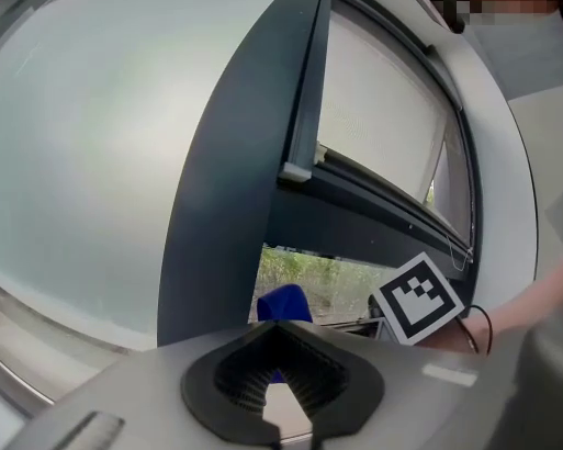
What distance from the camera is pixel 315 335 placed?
0.257ft

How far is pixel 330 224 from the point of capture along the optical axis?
0.21 meters

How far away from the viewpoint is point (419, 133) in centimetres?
60.3

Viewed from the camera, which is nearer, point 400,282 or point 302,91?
point 400,282

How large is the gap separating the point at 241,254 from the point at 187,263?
45 mm

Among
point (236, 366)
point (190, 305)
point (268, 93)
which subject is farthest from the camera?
point (268, 93)

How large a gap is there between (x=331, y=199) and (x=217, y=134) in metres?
0.15

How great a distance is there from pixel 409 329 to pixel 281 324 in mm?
113

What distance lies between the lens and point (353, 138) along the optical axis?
0.50 m

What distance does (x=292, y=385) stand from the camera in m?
0.08

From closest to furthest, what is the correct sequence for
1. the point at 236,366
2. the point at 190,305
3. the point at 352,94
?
the point at 236,366 < the point at 190,305 < the point at 352,94

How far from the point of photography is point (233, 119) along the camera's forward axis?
0.13 metres

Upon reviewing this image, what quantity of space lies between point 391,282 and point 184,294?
0.18 meters

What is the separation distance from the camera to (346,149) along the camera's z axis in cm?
49.6

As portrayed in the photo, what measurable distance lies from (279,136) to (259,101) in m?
0.04

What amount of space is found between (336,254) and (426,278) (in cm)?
11.5

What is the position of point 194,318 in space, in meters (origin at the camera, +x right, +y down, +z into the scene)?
(-0.075, 0.079, 0.119)

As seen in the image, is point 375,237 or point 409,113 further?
point 409,113

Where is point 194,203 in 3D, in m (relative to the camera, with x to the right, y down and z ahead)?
(-0.068, -0.018, 0.122)

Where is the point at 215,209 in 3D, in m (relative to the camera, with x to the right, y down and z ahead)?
(-0.052, -0.013, 0.128)

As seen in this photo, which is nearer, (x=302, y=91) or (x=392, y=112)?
(x=302, y=91)

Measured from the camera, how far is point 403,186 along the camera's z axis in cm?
59.8

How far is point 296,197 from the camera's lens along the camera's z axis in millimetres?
197
